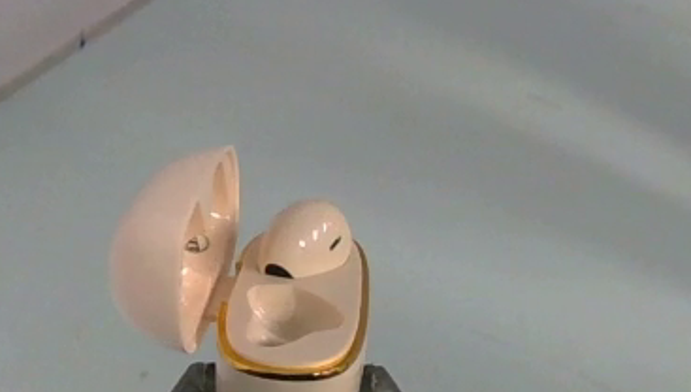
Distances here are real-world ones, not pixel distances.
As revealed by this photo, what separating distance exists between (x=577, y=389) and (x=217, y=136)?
11.44 inches

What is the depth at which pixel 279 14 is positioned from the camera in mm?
667

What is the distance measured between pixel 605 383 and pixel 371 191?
187 mm

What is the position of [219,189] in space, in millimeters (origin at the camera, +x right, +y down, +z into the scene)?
(-21, -1, 136)

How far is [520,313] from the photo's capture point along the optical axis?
465 mm

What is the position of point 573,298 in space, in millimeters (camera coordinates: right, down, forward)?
(132, 60, 473)

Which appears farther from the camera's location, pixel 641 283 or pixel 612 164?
pixel 612 164

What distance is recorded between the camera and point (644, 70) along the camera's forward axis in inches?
24.23

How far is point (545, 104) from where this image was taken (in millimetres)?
589

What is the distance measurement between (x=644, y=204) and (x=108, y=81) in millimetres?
387

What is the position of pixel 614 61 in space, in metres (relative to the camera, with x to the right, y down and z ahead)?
(0.199, -0.098, 0.624)

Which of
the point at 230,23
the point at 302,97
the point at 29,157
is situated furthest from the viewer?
the point at 230,23

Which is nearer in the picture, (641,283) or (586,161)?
(641,283)

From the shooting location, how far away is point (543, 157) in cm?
55.3

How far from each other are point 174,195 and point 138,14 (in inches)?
22.99

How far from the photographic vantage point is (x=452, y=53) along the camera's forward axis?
0.630 m

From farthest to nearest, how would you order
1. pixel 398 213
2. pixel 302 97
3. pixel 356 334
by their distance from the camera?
pixel 302 97
pixel 398 213
pixel 356 334

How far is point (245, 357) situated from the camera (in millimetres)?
114

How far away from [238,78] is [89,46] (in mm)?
128

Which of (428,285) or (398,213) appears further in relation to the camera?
(398,213)

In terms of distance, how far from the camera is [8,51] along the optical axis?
61.4 centimetres

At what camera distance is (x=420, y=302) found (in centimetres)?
47.0

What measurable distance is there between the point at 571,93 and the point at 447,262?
184 millimetres
